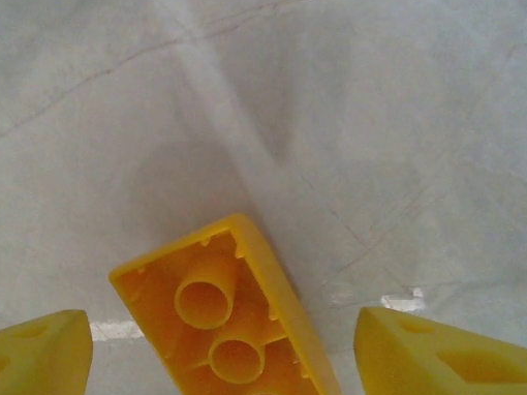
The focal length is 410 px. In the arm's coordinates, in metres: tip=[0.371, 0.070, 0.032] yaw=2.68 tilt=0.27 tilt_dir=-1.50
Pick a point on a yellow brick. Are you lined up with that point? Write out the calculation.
Yellow brick: at (230, 332)
Going straight down, the gripper lands at: (221, 330)
Offset right in the image ~ 0.002 m
Offset up in the image ~ 0.002 m
Image right, in the arm's axes = (cos(yaw), sin(yaw)) = (cos(2.68), sin(2.68)) = (-0.895, 0.445)
Image up, in the arm's axes = (-sin(yaw), cos(yaw)) = (-0.445, -0.895)
Move = offset right * image right + offset up * image up = 0.002 * (-0.895, 0.445) + 0.002 * (-0.445, -0.895) = (-0.003, -0.001) m
Goal = tip + move = (0.371, 0.070) + (-0.003, -0.001) = (0.368, 0.069) m
Length of the move = sqrt((-0.003)**2 + (-0.001)**2) = 0.003 m
Lined up (within 0.02 m)? 0.003 < 0.02, so yes
